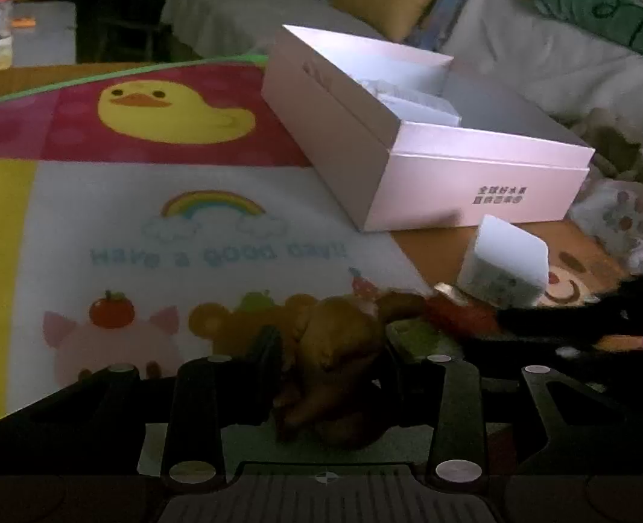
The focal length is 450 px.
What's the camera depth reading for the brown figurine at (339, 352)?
13.2 centimeters

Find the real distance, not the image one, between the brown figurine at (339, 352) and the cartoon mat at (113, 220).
13.5 centimeters

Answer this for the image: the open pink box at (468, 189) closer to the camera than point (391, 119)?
no

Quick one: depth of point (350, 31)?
117.7 centimeters

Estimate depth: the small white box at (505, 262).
22.1 centimeters

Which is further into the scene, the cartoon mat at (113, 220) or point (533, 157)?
point (533, 157)

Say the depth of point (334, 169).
26.9 centimeters

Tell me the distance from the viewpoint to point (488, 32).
108.1 centimeters

